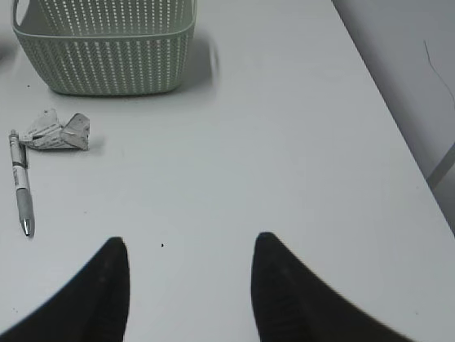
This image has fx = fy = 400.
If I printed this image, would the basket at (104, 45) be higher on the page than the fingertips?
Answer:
yes
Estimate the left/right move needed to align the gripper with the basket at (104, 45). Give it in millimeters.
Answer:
left: 87 mm
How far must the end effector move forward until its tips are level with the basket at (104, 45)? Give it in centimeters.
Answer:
35.6 cm
